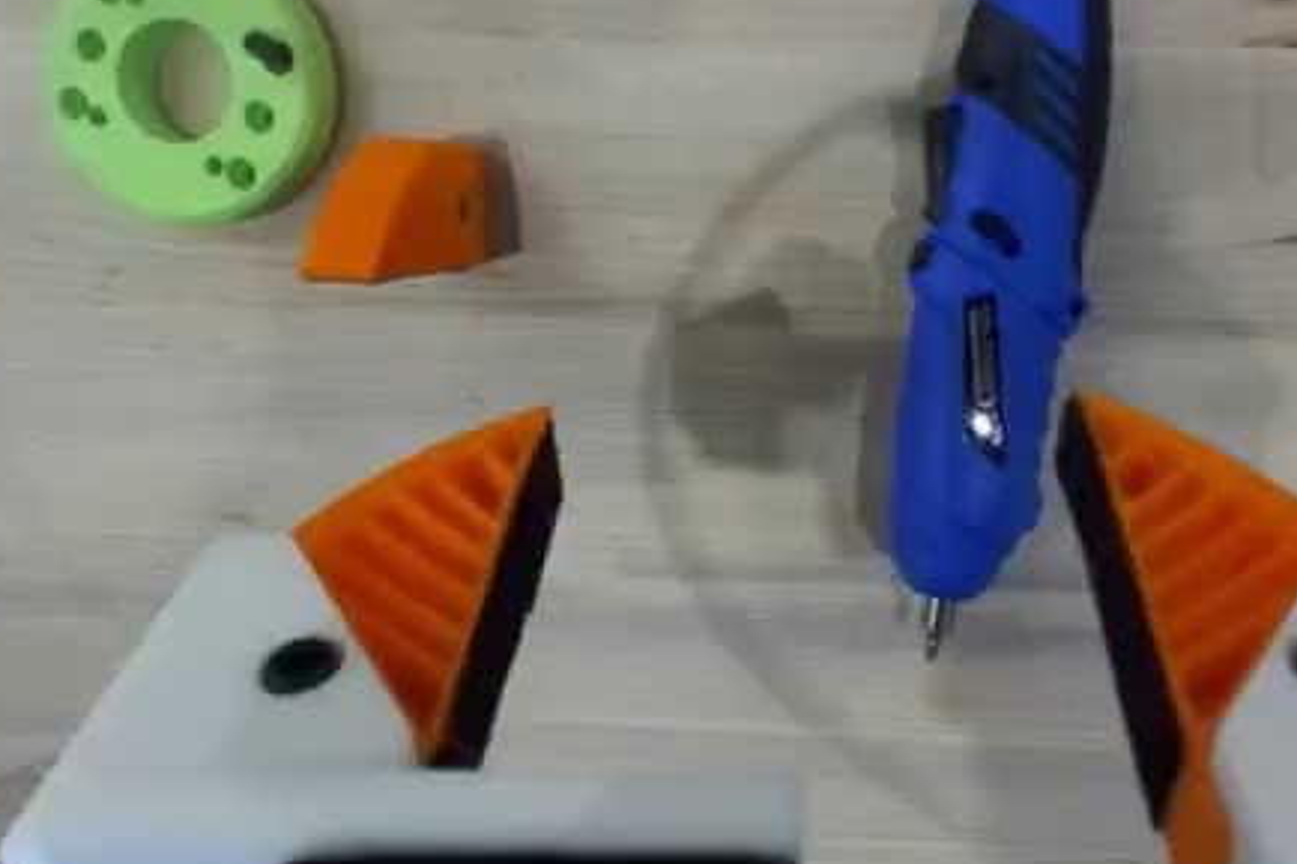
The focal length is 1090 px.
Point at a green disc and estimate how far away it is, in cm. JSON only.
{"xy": [189, 79], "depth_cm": 36.3}
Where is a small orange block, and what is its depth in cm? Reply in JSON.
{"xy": [404, 204], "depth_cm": 29.6}
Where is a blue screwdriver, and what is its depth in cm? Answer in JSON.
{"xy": [996, 249], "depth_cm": 31.9}
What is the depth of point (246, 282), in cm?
37.3
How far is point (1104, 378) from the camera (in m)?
0.363
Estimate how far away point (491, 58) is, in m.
0.357
